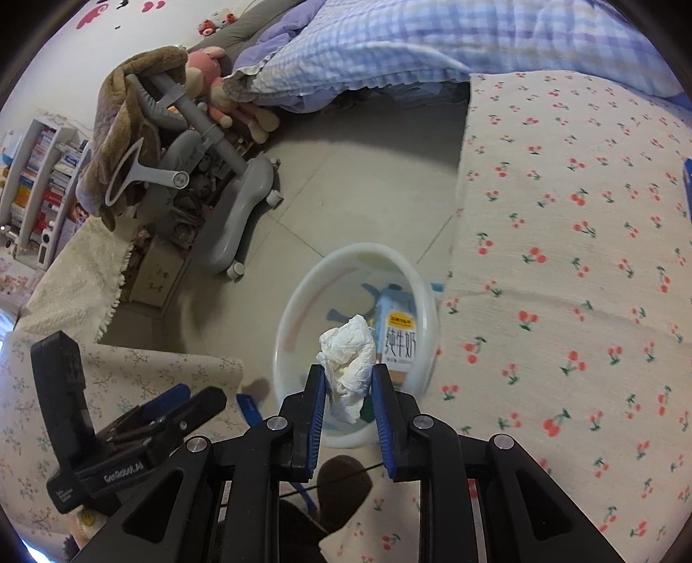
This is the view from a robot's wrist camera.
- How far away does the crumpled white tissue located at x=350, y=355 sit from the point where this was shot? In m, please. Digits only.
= 0.129
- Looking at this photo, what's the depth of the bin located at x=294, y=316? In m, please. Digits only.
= 0.302
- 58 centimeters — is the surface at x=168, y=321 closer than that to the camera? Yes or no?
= No.
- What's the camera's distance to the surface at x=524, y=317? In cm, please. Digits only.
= 14.3
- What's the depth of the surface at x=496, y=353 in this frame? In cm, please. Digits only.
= 15.0
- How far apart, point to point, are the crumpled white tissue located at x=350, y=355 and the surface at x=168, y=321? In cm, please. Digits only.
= 167.1
